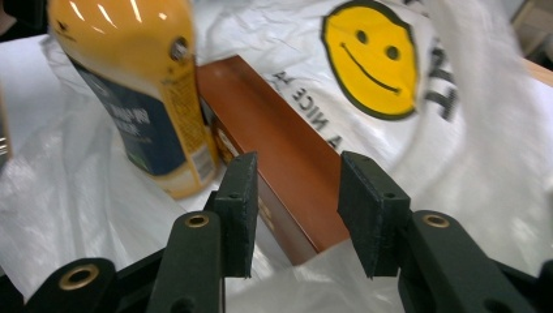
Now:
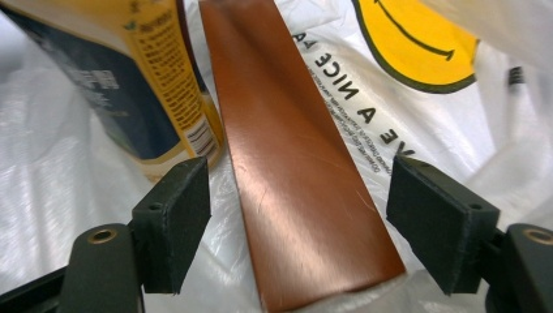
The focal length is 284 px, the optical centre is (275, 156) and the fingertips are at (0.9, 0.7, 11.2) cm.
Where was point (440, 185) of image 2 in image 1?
[368, 177]
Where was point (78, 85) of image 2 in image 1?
[117, 120]
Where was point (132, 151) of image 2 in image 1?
[147, 170]
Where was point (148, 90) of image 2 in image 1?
[169, 124]
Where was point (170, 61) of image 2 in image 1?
[187, 104]
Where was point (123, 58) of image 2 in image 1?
[155, 101]
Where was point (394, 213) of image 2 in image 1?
[341, 206]
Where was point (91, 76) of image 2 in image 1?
[131, 113]
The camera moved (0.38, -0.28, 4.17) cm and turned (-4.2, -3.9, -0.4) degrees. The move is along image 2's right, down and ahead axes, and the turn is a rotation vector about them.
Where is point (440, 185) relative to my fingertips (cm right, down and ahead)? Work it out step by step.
In image 1: (368, 177)
Lens distortion: small
Corrected for the turn = (368, 177) rotated by (4.2, 3.9, 0.4) degrees = (390, 157)
Disparity in x = 390 − 440 = -50 px
Pixels from centre = 390 − 275 = 115 px
Depth = (focal length × move right − pixels from centre × move ahead) / disparity = (284 × 0.38 − 115 × 4.17) / (-50) = (107.92 − 479.55) / (-50) = -371.63 / (-50) = 7.4 cm
Right of the camera = (x − centre x) × depth / focal length = (440 − 275) × 7.4 / 284 = 4.3 cm
Down from the camera = (y − centre y) × depth / focal length = (185 − 156) × 7.4 / 284 = 0.8 cm
Offset = (right, down, depth) − fingertips = (4.3, 0.8, 7.4) − (0.9, 0.7, 11.2) = (3.4, 0.1, -3.8) cm
Between the fingers? maybe
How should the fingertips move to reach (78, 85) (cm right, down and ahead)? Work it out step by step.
In image 1: (117, 120)
Lens distortion: small
Corrected for the turn = (117, 120) rotated by (4.2, 3.9, 0.4) degrees = (140, 99)
Disparity in x = 140 − 78 = 62 px
Pixels from centre = 140 − 275 = -135 px
Depth = (focal length × move right − pixels from centre × move ahead) / disparity = (284 × 0.38 − (-135) × 4.17) / 62 = (107.92 − (-562.95)) / 62 = 670.87 / 62 = 10.8 cm
Right of the camera = (x − centre x) × depth / focal length = (78 − 275) × 10.8 / 284 = -7.5 cm
Down from the camera = (y − centre y) × depth / focal length = (85 − 156) × 10.8 / 284 = -2.7 cm
Offset = (right, down, depth) − fingertips = (-7.5, -2.7, 10.8) − (0.9, 0.7, 11.2) = (-8.4, -3.4, -0.4) cm
Between the fingers? no
